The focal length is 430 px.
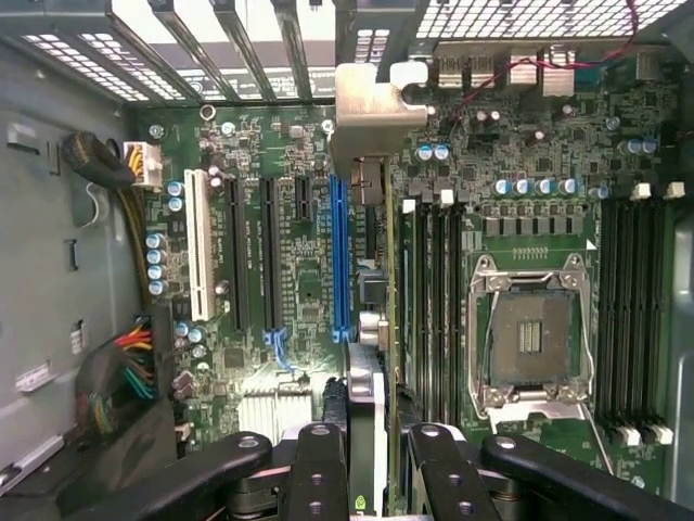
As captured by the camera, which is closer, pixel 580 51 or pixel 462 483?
pixel 462 483

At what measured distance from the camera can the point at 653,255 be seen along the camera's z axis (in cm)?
25.7

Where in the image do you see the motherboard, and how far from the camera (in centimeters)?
(304, 294), 25.8 centimeters

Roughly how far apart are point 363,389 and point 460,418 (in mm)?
157

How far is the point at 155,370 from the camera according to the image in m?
0.238

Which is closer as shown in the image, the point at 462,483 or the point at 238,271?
the point at 462,483

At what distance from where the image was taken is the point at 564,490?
0.277 feet

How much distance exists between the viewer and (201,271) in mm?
242

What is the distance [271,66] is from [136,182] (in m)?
0.095

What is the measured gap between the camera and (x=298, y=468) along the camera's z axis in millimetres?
87

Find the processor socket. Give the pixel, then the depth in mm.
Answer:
(531, 335), 262 mm

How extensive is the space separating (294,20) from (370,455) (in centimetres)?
14.8

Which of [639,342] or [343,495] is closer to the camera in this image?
[343,495]

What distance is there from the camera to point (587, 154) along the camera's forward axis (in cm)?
25.5

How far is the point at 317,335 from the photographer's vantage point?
0.854 ft

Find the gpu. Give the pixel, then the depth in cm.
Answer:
(367, 376), 13.8 cm

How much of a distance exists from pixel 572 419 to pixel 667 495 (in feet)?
0.264

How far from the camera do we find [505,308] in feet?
0.853

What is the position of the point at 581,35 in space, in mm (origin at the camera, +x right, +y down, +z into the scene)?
(118, -115, 211)

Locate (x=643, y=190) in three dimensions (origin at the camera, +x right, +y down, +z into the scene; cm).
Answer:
(16.9, -4.3, 24.0)
